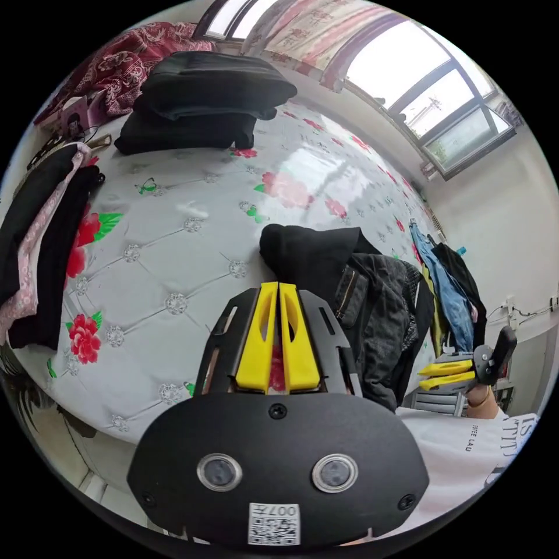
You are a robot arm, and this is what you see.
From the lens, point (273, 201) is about 347 millimetres away.
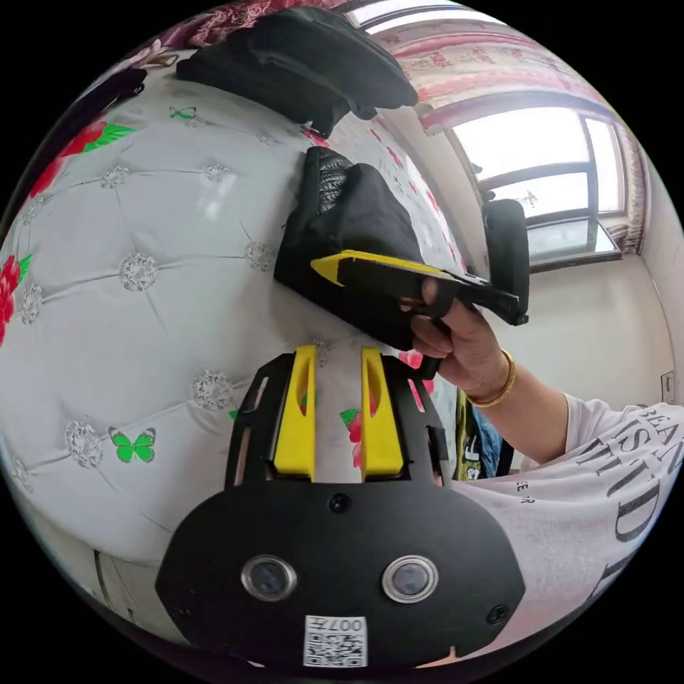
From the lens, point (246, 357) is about 166 millimetres away.
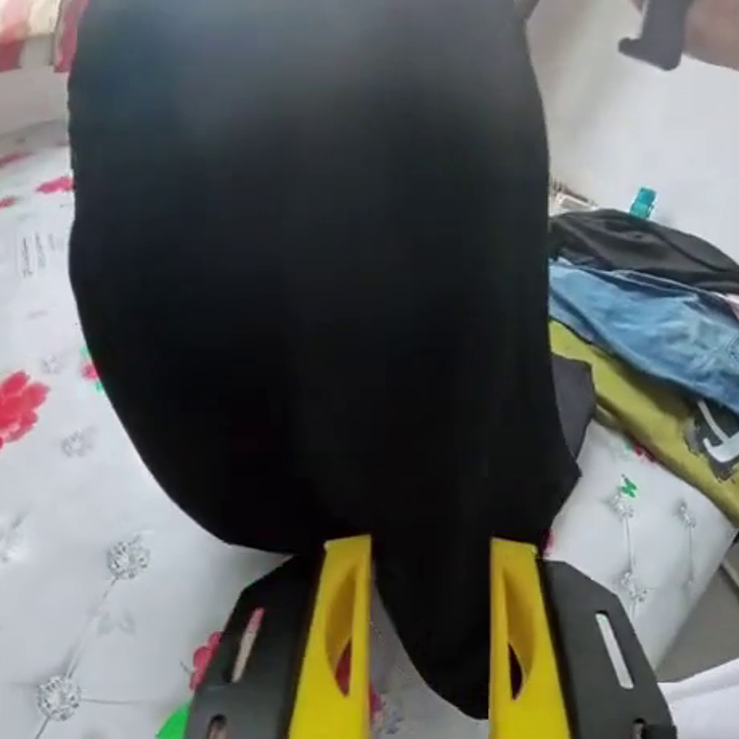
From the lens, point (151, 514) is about 340 millimetres away.
